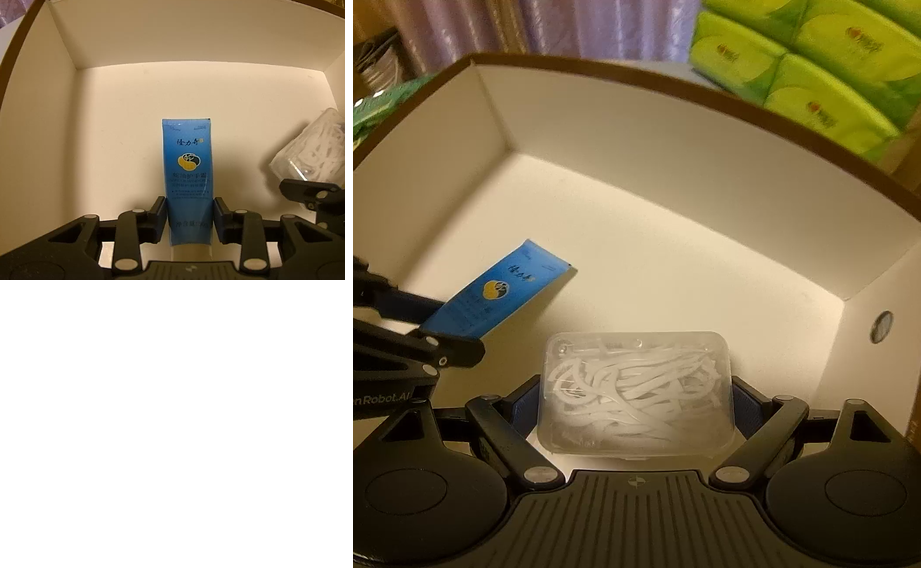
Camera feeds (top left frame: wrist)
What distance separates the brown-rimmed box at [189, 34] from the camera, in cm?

19.8 cm

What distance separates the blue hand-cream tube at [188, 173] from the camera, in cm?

13.4 cm

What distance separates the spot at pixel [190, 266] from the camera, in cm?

5.8 cm

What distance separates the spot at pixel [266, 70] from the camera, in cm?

24.3 cm

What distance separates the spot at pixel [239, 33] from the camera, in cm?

19.5 cm

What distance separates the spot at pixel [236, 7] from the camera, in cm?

16.3 cm

